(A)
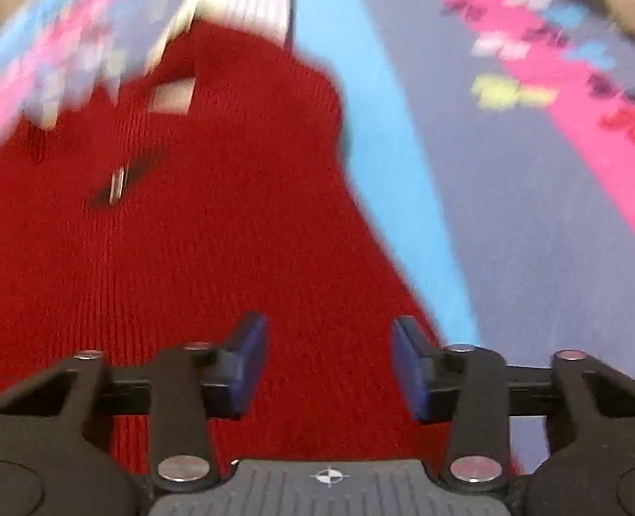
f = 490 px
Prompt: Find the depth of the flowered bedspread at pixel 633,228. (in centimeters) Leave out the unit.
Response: 27.9

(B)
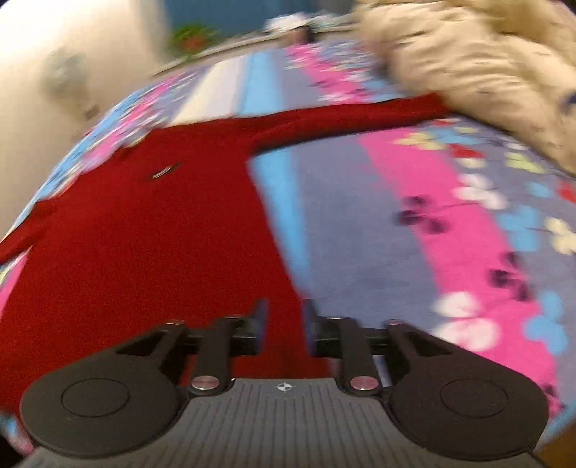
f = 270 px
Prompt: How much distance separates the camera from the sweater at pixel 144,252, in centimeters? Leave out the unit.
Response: 29.9

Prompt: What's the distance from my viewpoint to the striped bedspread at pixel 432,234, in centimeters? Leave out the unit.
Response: 25.8

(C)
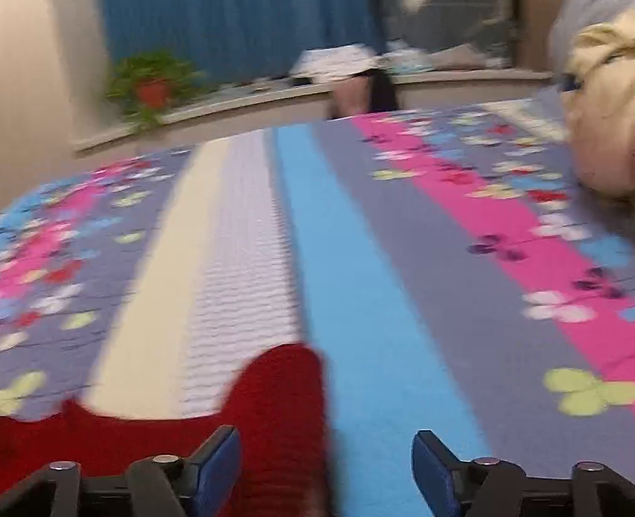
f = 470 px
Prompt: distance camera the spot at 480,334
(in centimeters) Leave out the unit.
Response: 38.0

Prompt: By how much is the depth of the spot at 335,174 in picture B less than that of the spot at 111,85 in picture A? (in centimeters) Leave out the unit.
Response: 19.6

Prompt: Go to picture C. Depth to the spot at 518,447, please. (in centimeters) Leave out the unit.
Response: 26.5

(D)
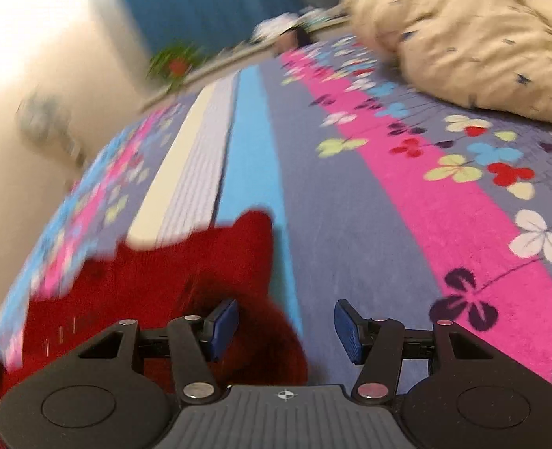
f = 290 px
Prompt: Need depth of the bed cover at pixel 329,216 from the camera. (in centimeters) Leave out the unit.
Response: 33.8

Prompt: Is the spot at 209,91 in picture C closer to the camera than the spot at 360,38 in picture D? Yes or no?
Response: no

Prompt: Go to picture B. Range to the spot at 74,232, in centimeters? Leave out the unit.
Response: 35.5

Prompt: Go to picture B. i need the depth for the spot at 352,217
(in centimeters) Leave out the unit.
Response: 29.2

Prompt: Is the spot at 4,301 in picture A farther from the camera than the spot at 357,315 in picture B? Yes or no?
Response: yes

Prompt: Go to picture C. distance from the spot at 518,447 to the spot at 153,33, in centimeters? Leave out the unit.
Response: 243.7

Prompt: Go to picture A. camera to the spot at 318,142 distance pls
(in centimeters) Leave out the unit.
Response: 34.7

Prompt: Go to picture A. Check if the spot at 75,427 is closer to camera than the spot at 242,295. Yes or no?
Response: yes

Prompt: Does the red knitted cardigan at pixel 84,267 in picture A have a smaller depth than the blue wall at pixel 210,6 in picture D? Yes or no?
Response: yes

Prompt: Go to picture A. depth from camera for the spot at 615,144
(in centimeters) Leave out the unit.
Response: 34.3

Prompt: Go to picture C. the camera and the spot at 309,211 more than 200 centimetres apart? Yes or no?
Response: no

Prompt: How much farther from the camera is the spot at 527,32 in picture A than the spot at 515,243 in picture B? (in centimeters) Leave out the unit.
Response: 28.8

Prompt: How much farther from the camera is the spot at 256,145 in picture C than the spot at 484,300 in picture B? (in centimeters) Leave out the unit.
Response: 92.8

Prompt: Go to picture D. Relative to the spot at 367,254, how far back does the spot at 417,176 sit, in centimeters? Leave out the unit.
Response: 5.8

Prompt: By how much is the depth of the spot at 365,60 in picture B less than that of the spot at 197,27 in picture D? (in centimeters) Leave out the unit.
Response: 121.8

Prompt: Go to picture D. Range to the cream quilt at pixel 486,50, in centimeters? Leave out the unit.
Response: 31.0

